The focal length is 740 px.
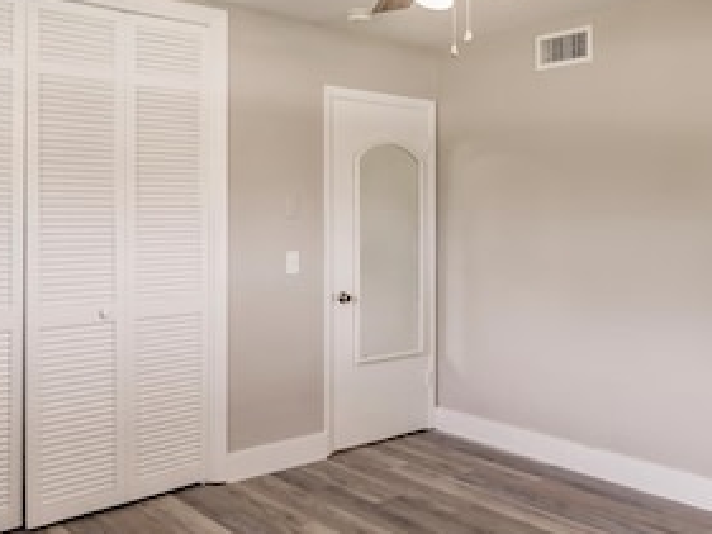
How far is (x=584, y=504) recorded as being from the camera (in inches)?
146

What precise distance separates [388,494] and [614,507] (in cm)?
109

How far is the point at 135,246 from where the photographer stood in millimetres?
3590

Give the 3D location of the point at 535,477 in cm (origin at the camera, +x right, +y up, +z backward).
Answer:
(96, -112, -410)

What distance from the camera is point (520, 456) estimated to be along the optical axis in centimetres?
444

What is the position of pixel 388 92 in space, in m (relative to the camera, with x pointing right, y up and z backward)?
(0.20, 1.11, -4.61)

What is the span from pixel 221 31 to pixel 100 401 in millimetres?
1963

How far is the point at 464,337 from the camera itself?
4782 mm

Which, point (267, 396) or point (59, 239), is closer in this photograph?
point (59, 239)

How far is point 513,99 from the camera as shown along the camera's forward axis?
14.5ft

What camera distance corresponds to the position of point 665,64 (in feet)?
12.3

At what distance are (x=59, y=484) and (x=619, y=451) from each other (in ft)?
9.22

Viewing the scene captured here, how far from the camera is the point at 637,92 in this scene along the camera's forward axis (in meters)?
3.85

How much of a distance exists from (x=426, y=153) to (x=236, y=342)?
5.94ft

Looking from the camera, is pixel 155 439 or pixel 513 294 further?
pixel 513 294

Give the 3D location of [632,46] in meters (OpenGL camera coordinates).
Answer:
(1.43, 1.16, -3.86)

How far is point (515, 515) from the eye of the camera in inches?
141

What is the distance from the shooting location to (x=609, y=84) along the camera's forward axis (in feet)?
13.0

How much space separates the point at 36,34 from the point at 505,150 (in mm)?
2680

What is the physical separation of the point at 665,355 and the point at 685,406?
0.26 meters
